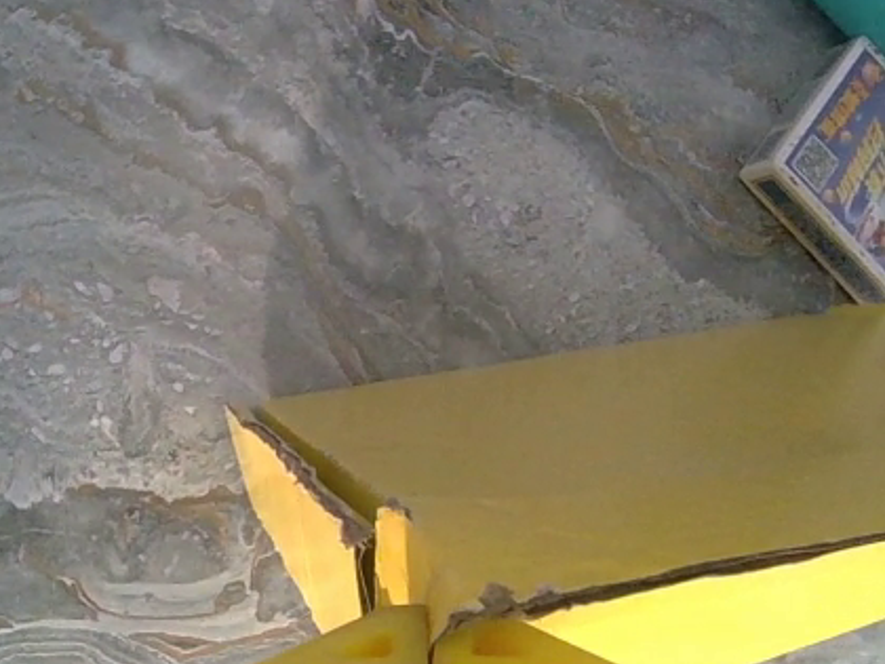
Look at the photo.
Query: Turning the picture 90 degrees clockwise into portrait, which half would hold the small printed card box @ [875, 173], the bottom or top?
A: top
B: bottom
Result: B
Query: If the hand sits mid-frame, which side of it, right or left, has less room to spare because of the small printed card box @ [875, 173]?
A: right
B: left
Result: A
